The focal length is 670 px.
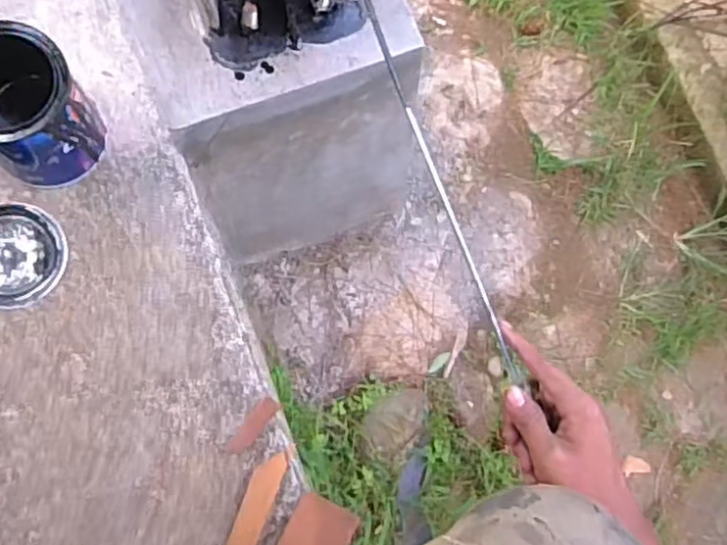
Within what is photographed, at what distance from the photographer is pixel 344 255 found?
133.1cm

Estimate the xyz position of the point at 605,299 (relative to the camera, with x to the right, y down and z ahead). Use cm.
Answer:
(52.3, 5.8, 141.1)

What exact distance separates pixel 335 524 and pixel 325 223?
71.0 cm

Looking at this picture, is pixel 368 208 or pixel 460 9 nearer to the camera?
pixel 368 208

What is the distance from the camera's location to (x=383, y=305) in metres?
1.334

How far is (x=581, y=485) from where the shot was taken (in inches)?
19.35

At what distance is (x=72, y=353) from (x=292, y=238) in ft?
2.067

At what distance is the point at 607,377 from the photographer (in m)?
1.376

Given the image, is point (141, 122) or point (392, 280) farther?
point (392, 280)

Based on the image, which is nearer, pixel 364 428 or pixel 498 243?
pixel 364 428

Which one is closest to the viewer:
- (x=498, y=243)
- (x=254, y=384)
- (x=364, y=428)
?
(x=254, y=384)

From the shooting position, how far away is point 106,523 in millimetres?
638

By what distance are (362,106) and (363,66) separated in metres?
0.104

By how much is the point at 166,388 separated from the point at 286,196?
0.464 meters

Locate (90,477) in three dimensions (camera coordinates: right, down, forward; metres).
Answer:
(-0.257, 0.195, 0.643)

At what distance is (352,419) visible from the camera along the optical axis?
1242 millimetres

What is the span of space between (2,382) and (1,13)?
386 millimetres

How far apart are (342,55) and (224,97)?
5.55 inches

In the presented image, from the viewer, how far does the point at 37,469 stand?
2.095 ft

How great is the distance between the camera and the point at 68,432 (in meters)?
0.648

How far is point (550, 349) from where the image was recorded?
136.6cm

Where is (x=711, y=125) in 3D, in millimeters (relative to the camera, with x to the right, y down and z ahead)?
(801, -336, 1499)

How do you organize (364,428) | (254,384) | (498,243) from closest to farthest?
(254,384) < (364,428) < (498,243)
